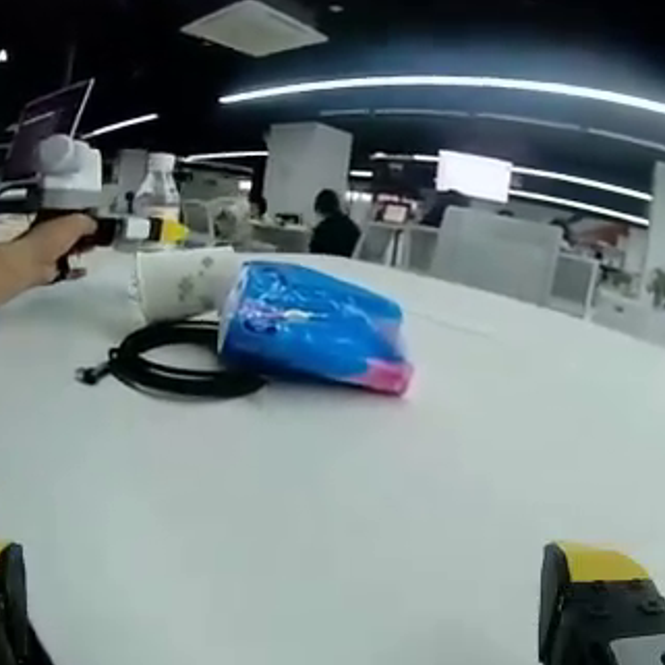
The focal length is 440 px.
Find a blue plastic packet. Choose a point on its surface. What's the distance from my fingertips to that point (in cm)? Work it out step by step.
Where the fingertips would meet: at (308, 536), depth ≈ 12.8 cm
Blue plastic packet: at (291, 317), depth ≈ 30.3 cm
Forward = object depth − fingertip depth = 30.3 − 12.8 = 17.5 cm
Right of the fingertips ≈ 0.2 cm
Down from the fingertips ≈ -8.3 cm
Straight-line distance = √(forward² + right² + down²) = √(17.5² + 0.2² + (-8.3)²) = 19.4 cm
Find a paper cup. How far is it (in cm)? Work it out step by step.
Pixel: (181, 284)
Edge pixels: (186, 249), (191, 315)
Size in the image = √((191 − 186)² + (315 − 249)²) = 66 px
Actual size ≈ 5.8 cm
Depth = focal length × actual size / size in the image = 440 × 5.8 / 66 = 38.7 cm
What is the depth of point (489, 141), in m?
4.560
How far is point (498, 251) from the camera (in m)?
1.393
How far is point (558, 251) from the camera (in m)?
1.249
